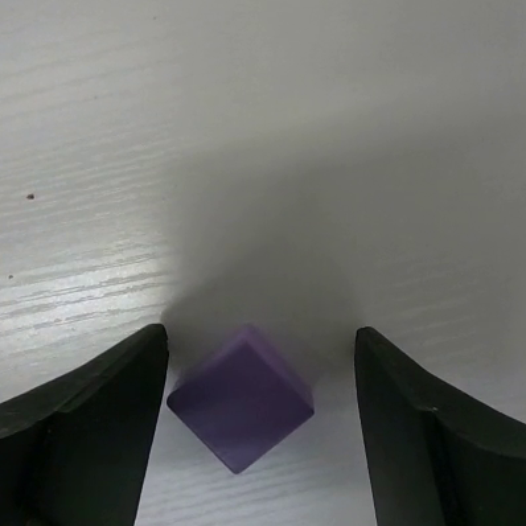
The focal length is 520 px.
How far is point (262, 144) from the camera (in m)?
0.141
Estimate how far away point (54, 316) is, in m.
0.150
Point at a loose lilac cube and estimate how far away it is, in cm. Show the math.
Pixel: (241, 398)
Endpoints: (206, 359), (278, 442)
Size in pixels = √((278 − 206)² + (442 − 359)²) = 110 px
Actual size ≈ 3.0 cm
Depth = focal length × actual size / size in pixels = 520 × 3.0 / 110 = 14.2 cm
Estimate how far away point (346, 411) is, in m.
0.153
